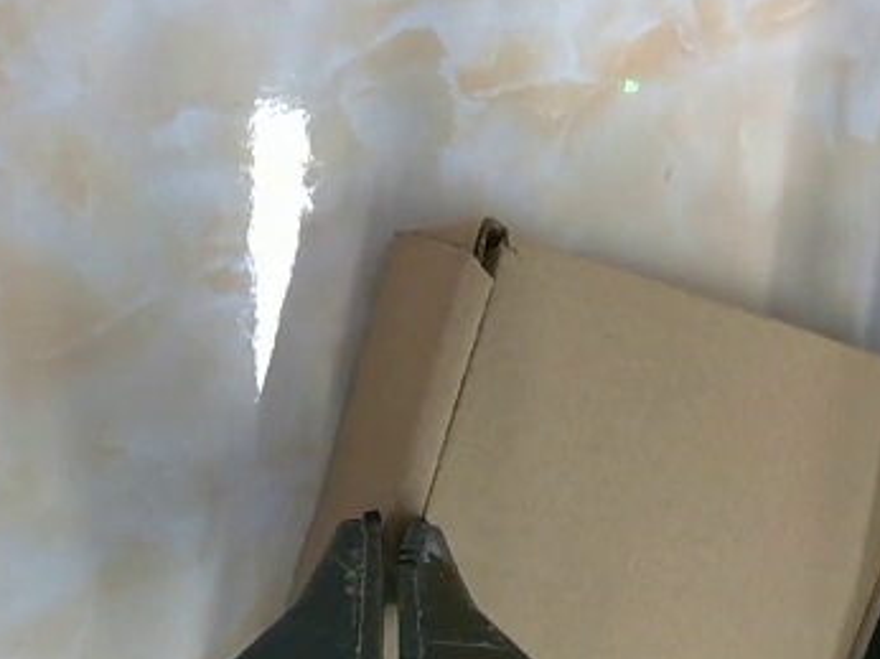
distance left right from fingers to the small brown cardboard box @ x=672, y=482? Report lengths in cm. Return JSON. Count right as positive.
=> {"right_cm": 4.8}
What's the approach-axis offset to the small brown cardboard box from the fingertips? Report lengths in cm. Return JSON.
=> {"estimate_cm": 2.3}
